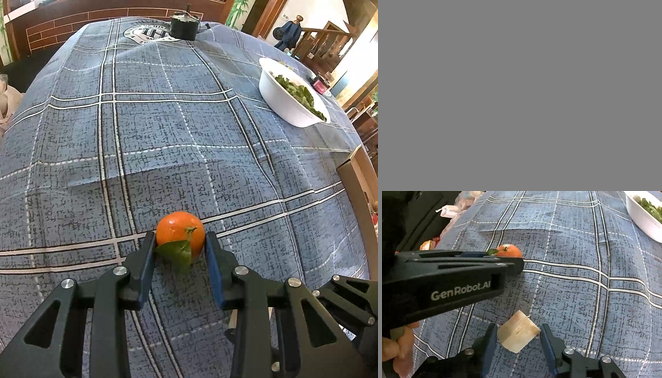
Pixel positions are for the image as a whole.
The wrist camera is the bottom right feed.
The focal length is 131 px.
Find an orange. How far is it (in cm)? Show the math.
Location: (511, 251)
Endpoints: (497, 250), (520, 251)
Size in the image = √((520 - 497)² + (251 - 250)²) = 23 px
Actual size ≈ 2.6 cm
Distance from the camera = focal length · actual size / size in the image = 131 · 2.6 / 23 = 14.8 cm
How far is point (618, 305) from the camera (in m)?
0.11
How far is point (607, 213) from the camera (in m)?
0.15
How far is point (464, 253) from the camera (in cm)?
12.6
